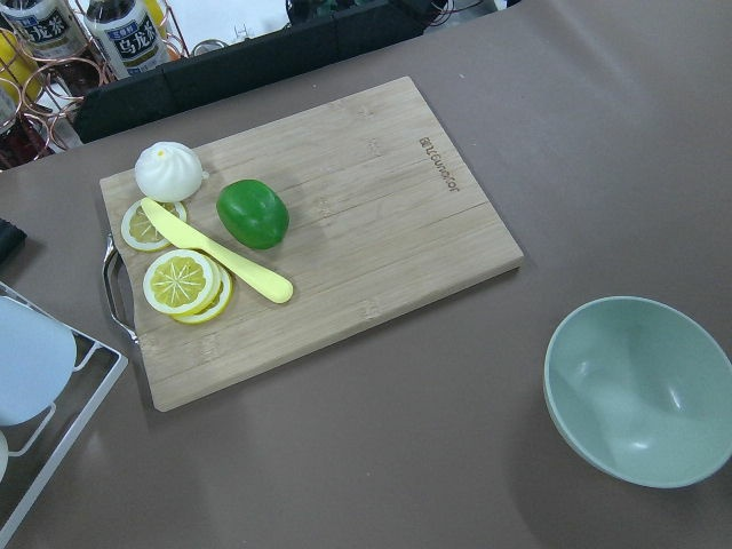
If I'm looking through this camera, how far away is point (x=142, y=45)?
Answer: about 0.54 m
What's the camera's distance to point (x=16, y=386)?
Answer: about 0.33 m
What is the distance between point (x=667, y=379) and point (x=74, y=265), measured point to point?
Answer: about 0.52 m
